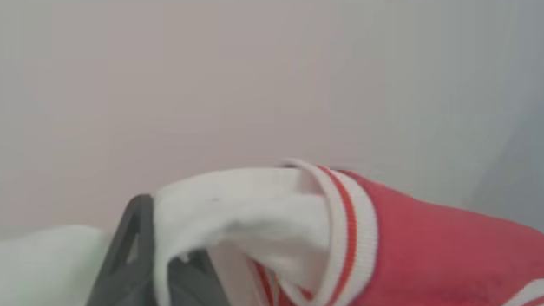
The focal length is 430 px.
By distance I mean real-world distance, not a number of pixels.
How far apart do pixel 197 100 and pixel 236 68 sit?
3.8cm

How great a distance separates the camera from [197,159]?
1.088 feet

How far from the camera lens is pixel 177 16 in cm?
27.2

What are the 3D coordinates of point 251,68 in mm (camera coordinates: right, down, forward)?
(-16, -64, 326)

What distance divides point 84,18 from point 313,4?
0.579ft

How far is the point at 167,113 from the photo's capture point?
0.30 meters

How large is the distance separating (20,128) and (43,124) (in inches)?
0.57

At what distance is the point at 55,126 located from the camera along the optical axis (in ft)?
0.82

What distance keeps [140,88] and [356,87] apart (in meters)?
0.20

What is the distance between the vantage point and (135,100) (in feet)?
0.91

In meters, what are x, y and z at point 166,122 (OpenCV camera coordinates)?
(-0.075, -0.021, 0.300)

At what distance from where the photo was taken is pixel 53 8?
8.76 inches

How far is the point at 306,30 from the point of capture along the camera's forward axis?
344 mm

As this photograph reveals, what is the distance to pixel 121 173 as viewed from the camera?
11.61 inches

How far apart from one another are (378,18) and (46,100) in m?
0.28

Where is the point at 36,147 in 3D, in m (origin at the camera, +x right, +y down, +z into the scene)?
(-0.150, -0.003, 0.249)

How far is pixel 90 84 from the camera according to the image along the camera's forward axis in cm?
25.5

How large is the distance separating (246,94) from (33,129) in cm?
16.0
